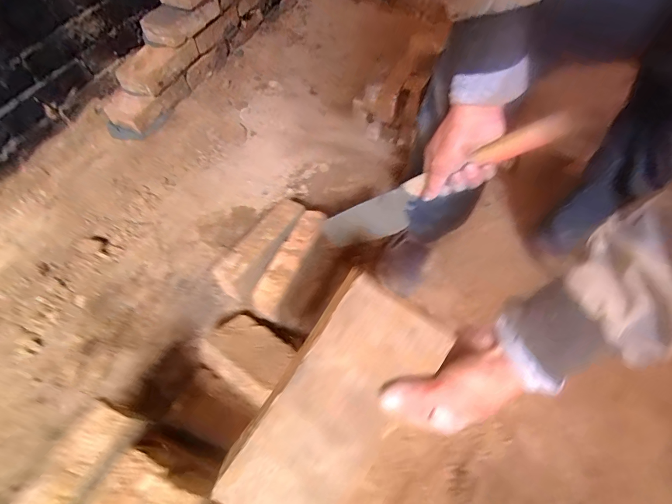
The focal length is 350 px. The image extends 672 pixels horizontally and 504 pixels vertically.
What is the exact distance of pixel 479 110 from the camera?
0.42m

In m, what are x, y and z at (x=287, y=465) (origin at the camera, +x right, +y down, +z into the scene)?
(-0.042, 0.186, 0.305)

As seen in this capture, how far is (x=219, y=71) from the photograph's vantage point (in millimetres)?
1269

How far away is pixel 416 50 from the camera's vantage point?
0.97 m

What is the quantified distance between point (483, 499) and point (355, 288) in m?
0.60

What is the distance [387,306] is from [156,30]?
1.22 metres

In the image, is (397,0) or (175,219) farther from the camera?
(397,0)

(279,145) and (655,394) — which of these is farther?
(279,145)

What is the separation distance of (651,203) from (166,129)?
1206 mm

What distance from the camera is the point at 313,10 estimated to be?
1575 millimetres

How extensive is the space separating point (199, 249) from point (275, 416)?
0.63 m

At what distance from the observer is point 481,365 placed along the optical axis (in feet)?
0.98

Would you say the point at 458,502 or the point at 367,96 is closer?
the point at 458,502

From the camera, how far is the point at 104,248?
2.778ft

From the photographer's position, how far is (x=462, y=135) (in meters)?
0.43

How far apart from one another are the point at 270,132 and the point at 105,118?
49.9cm

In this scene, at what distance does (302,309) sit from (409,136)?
2.119 ft

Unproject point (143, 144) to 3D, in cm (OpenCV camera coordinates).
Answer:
(-59.7, -33.5, 108.9)

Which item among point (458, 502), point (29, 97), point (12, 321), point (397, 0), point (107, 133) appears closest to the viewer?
point (458, 502)

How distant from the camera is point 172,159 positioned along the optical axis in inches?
40.86

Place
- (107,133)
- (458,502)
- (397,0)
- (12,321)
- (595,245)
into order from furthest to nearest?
(397,0), (107,133), (12,321), (458,502), (595,245)

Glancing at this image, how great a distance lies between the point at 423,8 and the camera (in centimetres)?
153.0

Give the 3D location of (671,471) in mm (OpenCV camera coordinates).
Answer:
(582, 382, 607)
